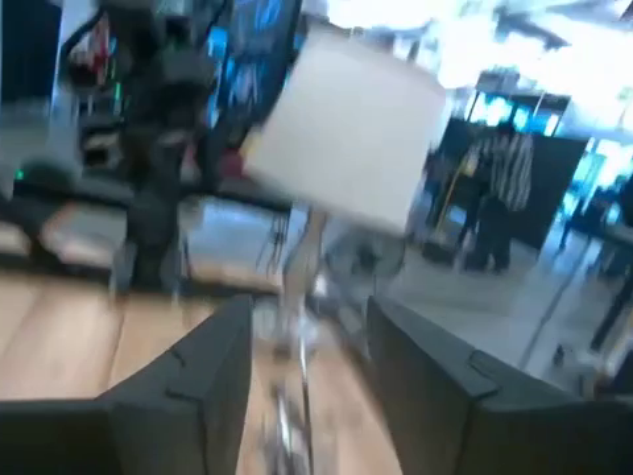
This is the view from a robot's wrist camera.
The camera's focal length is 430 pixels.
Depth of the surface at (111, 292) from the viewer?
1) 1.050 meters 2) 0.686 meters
2

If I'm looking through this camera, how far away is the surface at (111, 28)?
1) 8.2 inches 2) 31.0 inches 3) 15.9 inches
3

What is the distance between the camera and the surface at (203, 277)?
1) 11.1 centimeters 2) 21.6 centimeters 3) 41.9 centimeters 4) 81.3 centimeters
4

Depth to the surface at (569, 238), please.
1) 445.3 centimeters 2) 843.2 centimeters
1

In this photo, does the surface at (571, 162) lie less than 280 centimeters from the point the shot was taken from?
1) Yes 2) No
2

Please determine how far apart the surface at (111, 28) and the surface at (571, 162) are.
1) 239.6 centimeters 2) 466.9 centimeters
2

